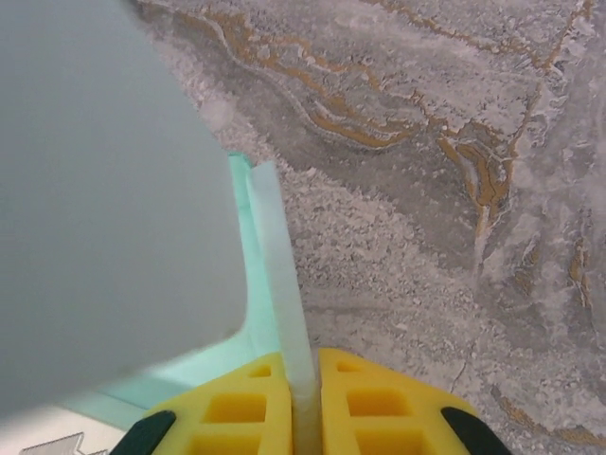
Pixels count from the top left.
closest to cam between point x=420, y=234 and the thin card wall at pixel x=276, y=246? the thin card wall at pixel x=276, y=246
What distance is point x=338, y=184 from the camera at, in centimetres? roughly 12.5 cm
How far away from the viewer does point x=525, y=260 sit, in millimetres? roughly 119 mm
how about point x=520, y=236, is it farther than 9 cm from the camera yes
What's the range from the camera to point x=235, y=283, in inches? roughly 4.8 in
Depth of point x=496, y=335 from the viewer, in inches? roughly 4.5 in
